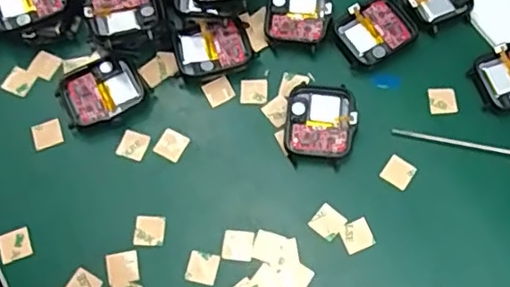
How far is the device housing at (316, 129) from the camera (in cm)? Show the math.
Opposite edges: (320, 85), (320, 160)
Actual span: about 4.2 cm
Apparent span = 160 - 85 = 75 px
Focal length: about 600 px
Distance from the camera = focal length * actual span / apparent span = 600 * 4.2 / 75 = 33.6 cm
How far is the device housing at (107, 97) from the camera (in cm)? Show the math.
Opposite edges: (66, 112), (139, 75)
Actual span: about 4.7 cm
Apparent span = sqrt((139 - 66)^2 + (112 - 75)^2) = 82 px
Distance from the camera = focal length * actual span / apparent span = 600 * 4.7 / 82 = 34.4 cm
